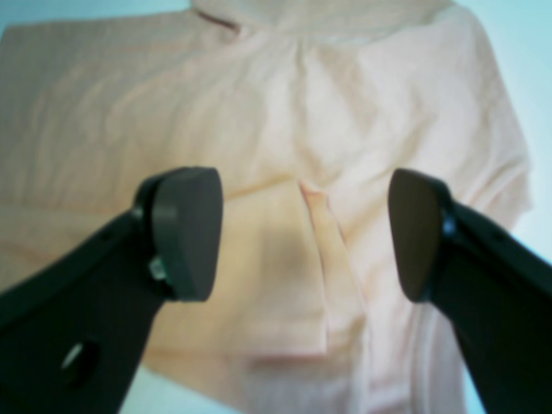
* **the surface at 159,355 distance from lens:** 0.201 metres
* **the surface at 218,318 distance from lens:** 0.197 metres
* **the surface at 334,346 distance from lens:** 0.171 metres
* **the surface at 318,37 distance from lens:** 0.241 metres
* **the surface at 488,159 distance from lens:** 0.176 metres
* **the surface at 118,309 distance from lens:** 0.073 metres
